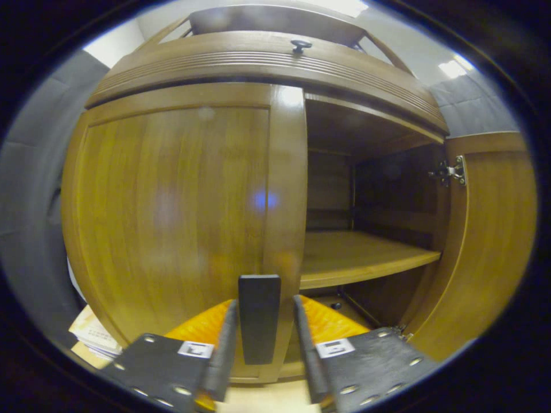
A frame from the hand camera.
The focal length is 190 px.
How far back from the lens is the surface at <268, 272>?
It's roughly 16.3 cm from the lens.
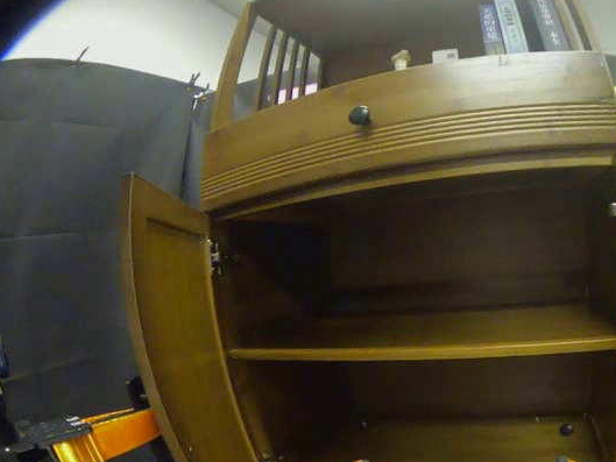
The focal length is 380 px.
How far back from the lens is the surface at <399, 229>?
It's roughly 77.1 cm from the lens.
